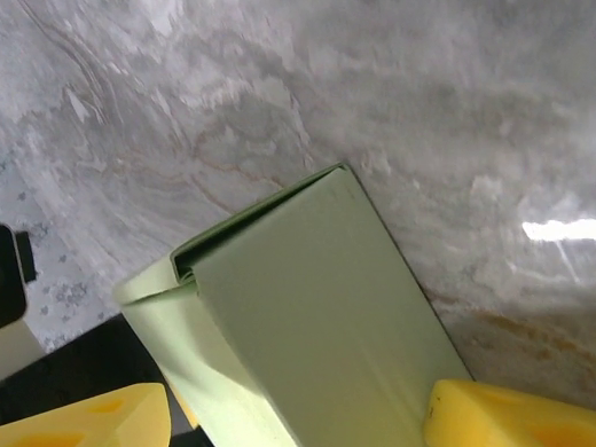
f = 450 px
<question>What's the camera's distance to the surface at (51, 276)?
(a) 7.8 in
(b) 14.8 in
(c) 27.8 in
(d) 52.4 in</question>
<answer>c</answer>
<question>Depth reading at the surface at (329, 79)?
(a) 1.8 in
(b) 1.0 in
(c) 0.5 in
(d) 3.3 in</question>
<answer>d</answer>
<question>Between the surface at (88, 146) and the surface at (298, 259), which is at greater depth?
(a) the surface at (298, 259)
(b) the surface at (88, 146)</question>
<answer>b</answer>
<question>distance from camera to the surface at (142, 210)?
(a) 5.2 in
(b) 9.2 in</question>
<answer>b</answer>
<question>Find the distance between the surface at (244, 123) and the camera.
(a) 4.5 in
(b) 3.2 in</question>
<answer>a</answer>
